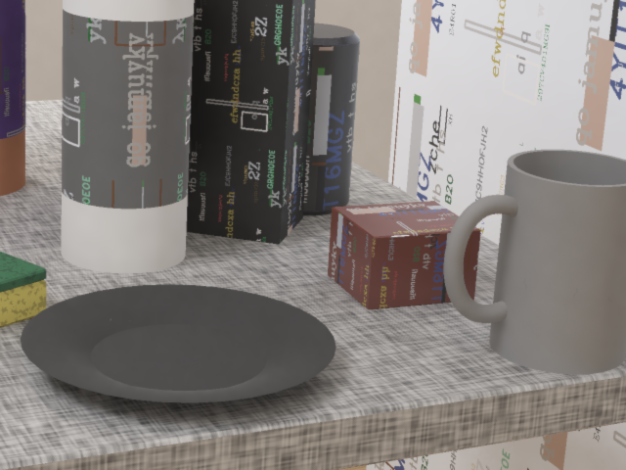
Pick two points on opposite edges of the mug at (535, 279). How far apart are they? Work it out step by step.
Physical size ≈ 11.9 cm
Endpoints: (535, 150), (535, 368)
Size in pixels = 368 - 150 = 218 px
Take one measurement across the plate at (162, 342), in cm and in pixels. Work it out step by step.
Physical size ≈ 15.7 cm
Endpoints: (20, 338), (335, 348)
Size in pixels = √((335 - 20)² + (348 - 338)²) = 315 px
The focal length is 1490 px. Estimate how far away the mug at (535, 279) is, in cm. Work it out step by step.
Depth = focal length × physical size / size in pixels = 1490 × 11.9 / 218 = 81.3 cm
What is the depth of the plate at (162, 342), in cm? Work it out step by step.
Depth = focal length × physical size / size in pixels = 1490 × 15.7 / 315 = 74.3 cm
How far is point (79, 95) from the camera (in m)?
0.857
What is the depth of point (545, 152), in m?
0.808
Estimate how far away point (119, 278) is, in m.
0.873
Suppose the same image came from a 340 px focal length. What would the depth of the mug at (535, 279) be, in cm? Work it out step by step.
Depth = focal length × physical size / size in pixels = 340 × 11.9 / 218 = 18.6 cm
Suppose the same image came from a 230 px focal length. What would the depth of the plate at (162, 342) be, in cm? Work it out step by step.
Depth = focal length × physical size / size in pixels = 230 × 15.7 / 315 = 11.5 cm
